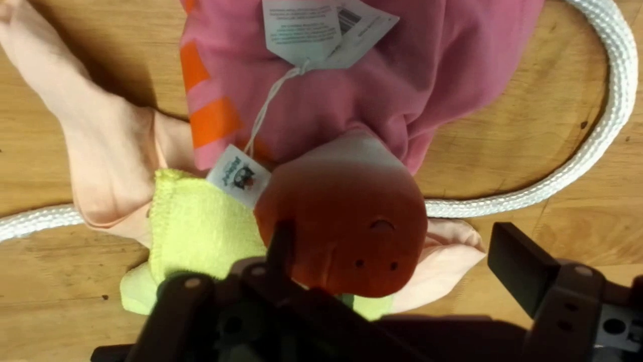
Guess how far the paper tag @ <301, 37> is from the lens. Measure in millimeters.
approximately 161 mm
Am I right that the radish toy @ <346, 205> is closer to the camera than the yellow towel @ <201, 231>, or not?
yes
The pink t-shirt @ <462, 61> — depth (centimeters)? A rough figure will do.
approximately 19 cm
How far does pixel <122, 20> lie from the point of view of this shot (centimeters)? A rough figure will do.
approximately 19 cm
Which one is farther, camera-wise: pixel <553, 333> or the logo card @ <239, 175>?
the logo card @ <239, 175>
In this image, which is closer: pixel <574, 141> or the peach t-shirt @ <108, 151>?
the peach t-shirt @ <108, 151>
